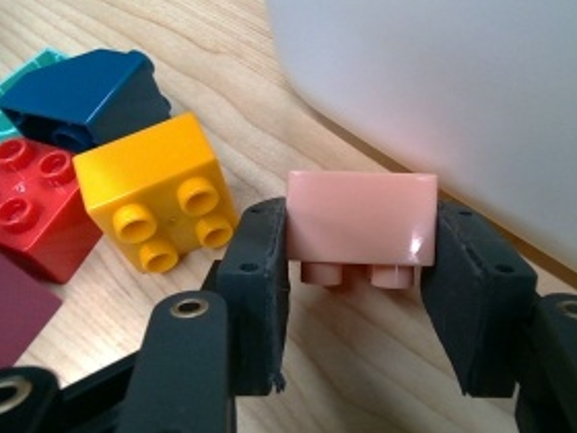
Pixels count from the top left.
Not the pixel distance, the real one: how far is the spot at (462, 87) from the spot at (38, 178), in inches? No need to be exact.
4 inches.
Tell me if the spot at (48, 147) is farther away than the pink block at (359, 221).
Yes.
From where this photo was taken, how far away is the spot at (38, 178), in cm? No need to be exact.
13 centimetres.
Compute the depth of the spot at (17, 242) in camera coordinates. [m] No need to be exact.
0.12 metres.
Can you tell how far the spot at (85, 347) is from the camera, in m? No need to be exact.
0.12 metres.
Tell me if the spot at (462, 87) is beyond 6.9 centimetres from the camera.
Yes.
